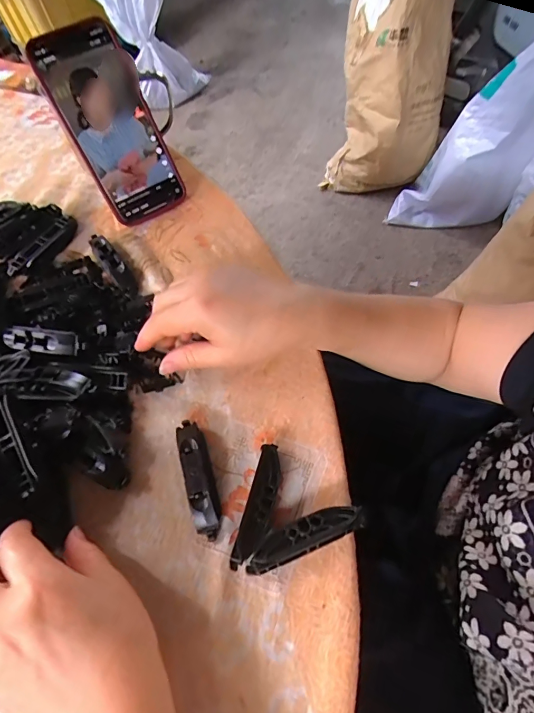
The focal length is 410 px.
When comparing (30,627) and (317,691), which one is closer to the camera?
(30,627)

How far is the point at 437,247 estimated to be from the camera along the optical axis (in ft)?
4.090

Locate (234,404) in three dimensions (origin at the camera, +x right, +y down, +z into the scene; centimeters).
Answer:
(-2.6, 3.7, 31.5)

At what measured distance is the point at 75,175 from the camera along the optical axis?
0.435m

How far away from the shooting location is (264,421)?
0.311 m

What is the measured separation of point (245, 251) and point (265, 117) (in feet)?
3.424

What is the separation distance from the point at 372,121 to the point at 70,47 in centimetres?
78.8

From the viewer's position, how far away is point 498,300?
0.862 meters

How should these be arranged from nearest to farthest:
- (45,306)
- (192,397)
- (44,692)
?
(44,692) → (192,397) → (45,306)

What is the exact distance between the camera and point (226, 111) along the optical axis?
1.229 meters

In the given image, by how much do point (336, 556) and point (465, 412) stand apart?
306 mm

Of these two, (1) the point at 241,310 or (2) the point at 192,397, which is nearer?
(1) the point at 241,310

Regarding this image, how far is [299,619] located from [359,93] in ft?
3.511

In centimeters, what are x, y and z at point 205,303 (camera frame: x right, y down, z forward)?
(-4.2, -3.6, 27.9)

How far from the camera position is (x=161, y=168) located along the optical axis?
1.271ft

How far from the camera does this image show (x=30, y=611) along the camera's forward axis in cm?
19.9

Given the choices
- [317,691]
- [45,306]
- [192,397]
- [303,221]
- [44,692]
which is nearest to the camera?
[44,692]

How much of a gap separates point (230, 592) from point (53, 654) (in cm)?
10.0

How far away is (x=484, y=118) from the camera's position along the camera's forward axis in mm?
1032

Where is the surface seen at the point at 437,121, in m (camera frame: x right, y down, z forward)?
(0.483, -0.666, 1.158)

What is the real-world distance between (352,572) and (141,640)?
130 millimetres

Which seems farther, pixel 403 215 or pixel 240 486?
pixel 403 215

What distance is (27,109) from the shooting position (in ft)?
1.613
